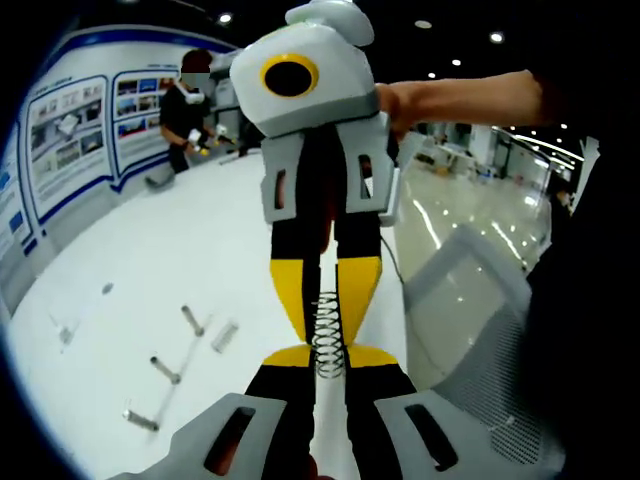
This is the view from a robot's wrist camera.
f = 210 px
Can you tell if pixel (230, 93) is more than 800 millimetres away from the camera? Yes or no?
yes
Can you tell if pixel (361, 302) is more than 200 millimetres away from the camera? Yes or no?
no
Can you tell if pixel (481, 252) is more than 500 millimetres away from the camera? Yes or no?
no
Can you tell if pixel (167, 248) is more than 700 millimetres away from the camera? Yes or no?
no
